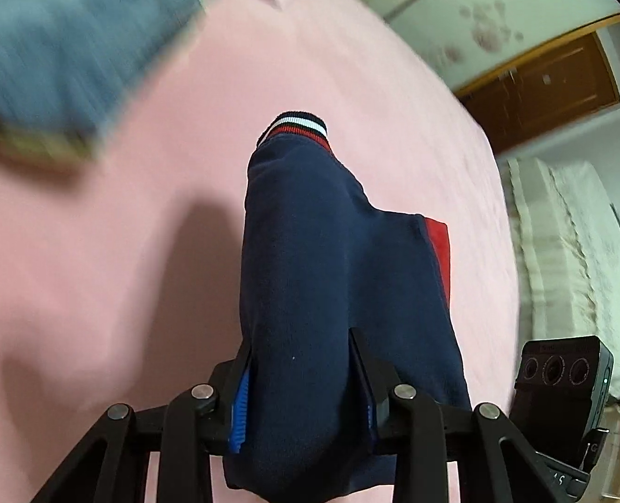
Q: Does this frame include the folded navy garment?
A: yes
